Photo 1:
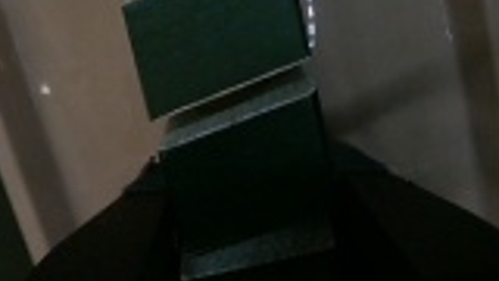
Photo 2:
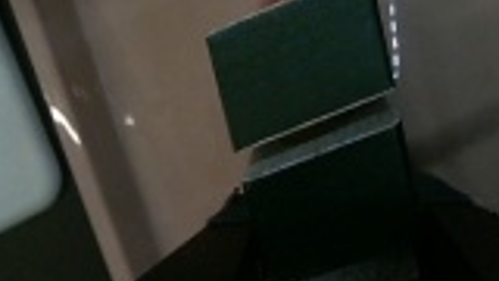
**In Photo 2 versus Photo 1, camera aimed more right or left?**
left

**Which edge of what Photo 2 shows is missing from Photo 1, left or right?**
left

